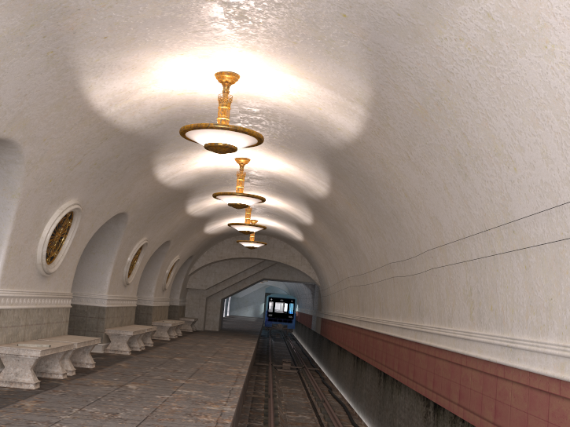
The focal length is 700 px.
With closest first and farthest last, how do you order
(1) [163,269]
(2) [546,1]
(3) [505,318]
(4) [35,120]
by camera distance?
(2) [546,1], (3) [505,318], (4) [35,120], (1) [163,269]

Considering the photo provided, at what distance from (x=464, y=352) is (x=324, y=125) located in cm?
352

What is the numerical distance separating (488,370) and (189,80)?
15.7ft

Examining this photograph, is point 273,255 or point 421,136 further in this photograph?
point 273,255

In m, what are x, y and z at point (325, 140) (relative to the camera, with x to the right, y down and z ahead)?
(0.57, -1.04, 10.00)

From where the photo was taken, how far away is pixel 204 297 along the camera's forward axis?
94.2 ft

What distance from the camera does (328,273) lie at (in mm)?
22639

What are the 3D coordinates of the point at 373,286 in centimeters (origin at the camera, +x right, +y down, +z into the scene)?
(177, 147, 1398)

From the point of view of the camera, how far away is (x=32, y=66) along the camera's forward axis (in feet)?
21.6

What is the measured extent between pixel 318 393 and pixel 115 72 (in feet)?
41.6

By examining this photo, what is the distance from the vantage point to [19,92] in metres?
6.81

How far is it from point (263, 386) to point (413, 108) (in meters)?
14.3

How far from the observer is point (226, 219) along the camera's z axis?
21876 mm

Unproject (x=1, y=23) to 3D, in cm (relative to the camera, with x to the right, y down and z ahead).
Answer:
(-231, -155, 566)

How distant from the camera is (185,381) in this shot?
10896 millimetres

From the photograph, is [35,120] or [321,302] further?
[321,302]

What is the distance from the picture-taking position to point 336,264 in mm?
19520

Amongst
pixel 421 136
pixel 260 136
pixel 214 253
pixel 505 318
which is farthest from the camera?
pixel 214 253

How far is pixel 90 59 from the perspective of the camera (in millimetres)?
7091

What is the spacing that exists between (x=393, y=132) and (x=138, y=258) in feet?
34.3

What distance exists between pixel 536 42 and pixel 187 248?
63.7ft

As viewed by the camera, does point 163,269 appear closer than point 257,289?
Yes

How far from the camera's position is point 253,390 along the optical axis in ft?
61.0
